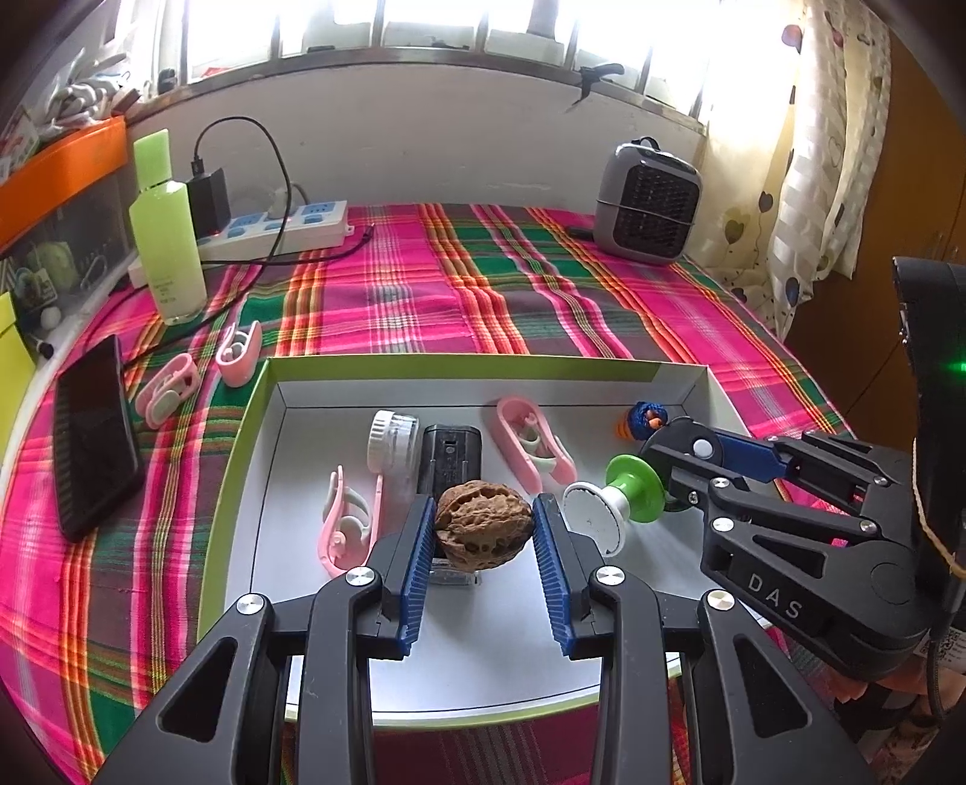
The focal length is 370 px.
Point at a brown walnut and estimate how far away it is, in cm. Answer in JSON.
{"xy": [483, 523], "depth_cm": 10.3}
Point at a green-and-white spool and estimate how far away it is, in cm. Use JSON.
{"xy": [610, 499], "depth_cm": 13.2}
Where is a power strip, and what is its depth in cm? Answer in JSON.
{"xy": [312, 232], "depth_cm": 29.1}
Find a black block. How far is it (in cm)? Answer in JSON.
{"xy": [450, 462], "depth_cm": 14.6}
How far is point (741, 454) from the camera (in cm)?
14.4
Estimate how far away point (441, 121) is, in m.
0.395
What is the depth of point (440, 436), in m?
0.154
